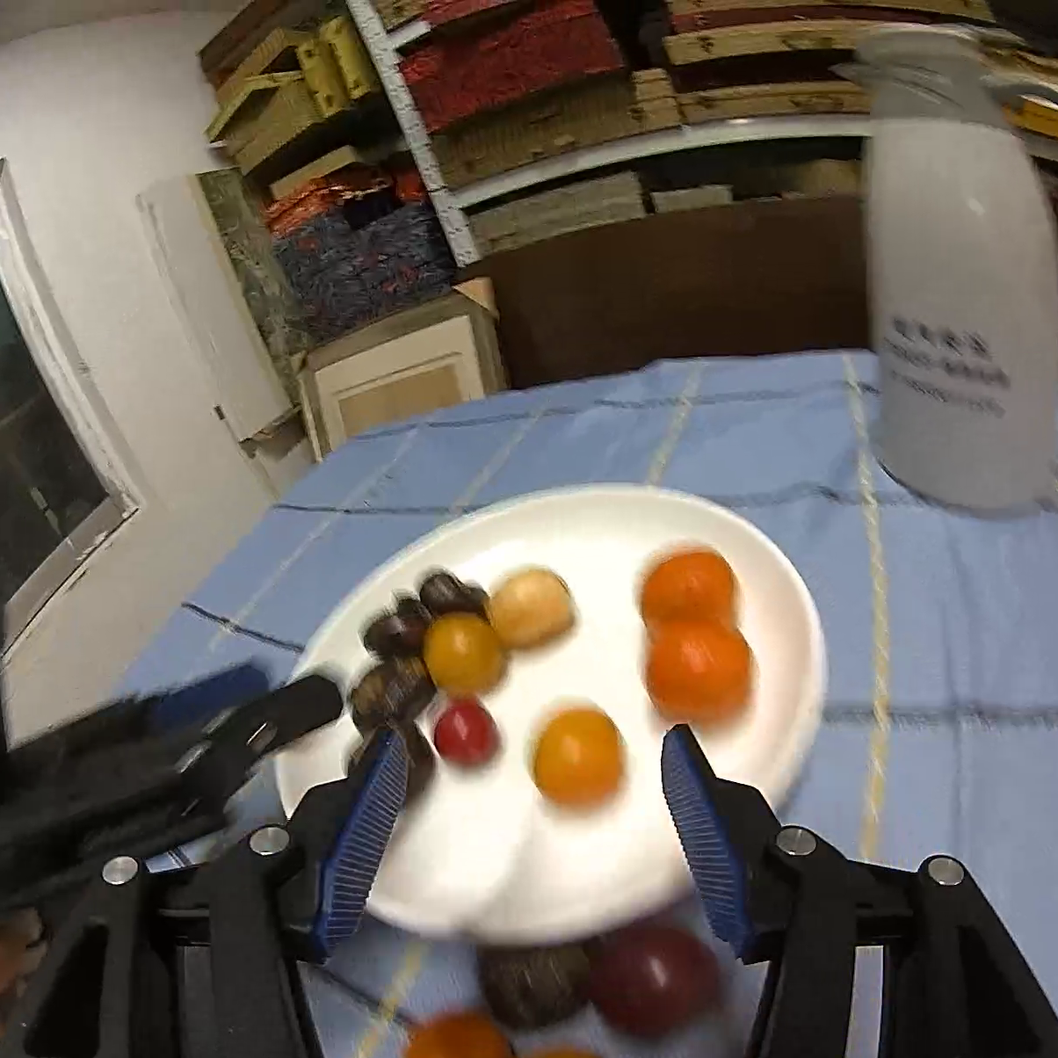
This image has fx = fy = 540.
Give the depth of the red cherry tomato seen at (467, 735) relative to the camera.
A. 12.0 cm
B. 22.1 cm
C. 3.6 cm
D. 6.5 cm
B
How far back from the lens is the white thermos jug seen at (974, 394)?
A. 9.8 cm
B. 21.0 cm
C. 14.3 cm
B
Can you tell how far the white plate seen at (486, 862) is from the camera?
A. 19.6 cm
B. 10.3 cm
A
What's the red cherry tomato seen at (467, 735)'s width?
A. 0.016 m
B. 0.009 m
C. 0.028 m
C
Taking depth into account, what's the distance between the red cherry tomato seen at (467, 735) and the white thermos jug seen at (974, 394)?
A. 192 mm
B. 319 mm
B
